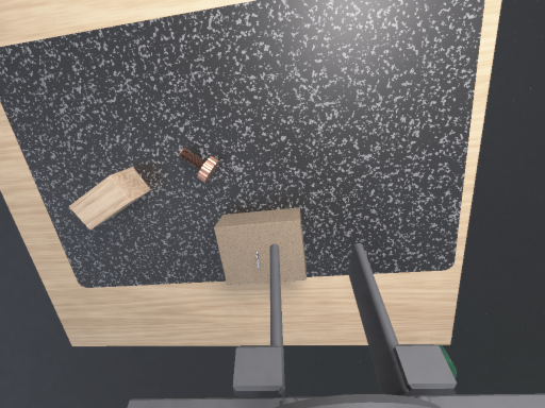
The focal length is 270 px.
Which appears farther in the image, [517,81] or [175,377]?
[175,377]

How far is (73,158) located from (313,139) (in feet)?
1.230

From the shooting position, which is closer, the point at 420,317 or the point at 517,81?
the point at 420,317

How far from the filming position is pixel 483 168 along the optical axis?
0.973 m

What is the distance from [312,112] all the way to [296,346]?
127.9 cm

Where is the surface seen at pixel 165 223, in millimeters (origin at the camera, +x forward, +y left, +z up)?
(455, 179, -33)

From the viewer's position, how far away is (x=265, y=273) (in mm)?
410

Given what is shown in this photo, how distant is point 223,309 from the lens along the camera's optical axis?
507 millimetres

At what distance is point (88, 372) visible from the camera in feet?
5.081

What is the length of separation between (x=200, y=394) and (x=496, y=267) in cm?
160.1

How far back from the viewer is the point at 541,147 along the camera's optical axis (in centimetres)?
93.2

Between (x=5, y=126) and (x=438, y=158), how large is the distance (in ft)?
2.128

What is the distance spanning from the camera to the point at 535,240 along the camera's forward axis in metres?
1.047

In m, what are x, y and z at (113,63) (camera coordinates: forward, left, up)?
(0.375, 0.220, 0.195)

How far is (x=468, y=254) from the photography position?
42.97 inches

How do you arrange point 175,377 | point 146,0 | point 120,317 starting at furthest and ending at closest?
point 175,377 → point 120,317 → point 146,0

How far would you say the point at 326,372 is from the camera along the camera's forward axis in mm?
1382
